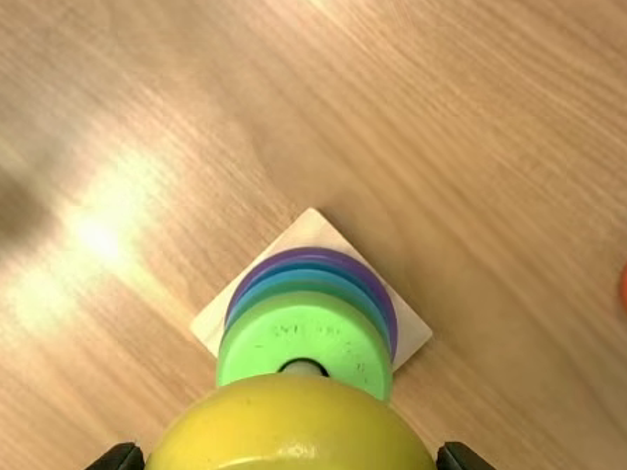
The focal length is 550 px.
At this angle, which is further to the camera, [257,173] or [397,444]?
[257,173]

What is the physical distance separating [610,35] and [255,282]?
0.210m

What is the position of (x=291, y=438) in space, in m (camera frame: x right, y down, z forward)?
(-0.003, 0.027, 0.071)

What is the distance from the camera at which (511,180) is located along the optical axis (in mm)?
275

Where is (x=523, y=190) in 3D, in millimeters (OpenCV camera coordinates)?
(104, -22, 275)

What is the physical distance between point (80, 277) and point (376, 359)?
7.25 inches

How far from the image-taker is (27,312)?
27.6cm

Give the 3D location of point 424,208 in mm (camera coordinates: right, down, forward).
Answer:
(55, -13, 276)

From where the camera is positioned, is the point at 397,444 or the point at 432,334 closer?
the point at 397,444

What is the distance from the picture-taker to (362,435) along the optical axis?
75 mm

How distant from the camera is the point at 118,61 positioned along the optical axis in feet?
0.910

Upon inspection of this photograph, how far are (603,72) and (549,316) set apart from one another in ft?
0.400

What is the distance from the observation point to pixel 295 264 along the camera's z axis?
22.5cm

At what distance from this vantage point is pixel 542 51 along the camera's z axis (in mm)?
276

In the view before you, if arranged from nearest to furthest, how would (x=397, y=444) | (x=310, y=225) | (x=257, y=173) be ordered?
1. (x=397, y=444)
2. (x=310, y=225)
3. (x=257, y=173)

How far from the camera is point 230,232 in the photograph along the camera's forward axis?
0.906 ft

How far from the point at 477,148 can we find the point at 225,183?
0.415 ft

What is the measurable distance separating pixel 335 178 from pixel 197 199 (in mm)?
71

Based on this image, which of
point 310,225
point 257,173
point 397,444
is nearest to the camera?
point 397,444

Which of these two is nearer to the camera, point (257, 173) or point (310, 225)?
point (310, 225)

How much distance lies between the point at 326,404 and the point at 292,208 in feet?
0.664

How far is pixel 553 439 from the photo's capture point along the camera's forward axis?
274 mm

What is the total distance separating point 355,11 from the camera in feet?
0.908
